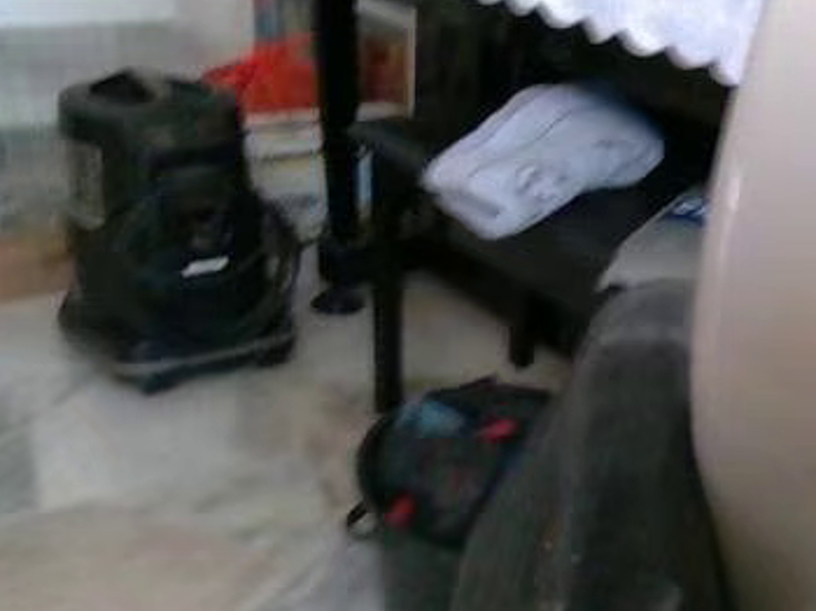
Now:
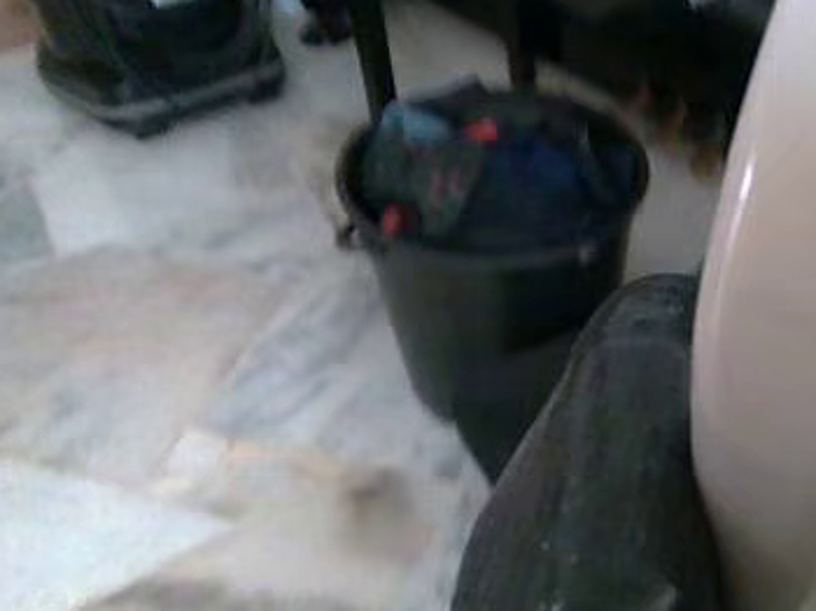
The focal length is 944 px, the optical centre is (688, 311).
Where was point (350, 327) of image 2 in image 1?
[334, 606]
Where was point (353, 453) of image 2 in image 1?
out of view
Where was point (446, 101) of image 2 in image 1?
[459, 394]
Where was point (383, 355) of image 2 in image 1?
out of view
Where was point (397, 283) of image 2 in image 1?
[396, 571]
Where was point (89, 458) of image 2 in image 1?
out of view
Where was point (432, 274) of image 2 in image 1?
[438, 569]
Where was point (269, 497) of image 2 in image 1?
out of view
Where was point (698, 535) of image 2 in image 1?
on the gripper
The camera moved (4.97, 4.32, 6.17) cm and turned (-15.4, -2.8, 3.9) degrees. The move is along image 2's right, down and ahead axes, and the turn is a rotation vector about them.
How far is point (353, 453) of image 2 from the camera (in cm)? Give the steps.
In image 1: out of view, so can't triangulate
Depth ≈ 95.9 cm
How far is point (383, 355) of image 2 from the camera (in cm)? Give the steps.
In image 1: out of view, so can't triangulate
Depth ≈ 105.6 cm
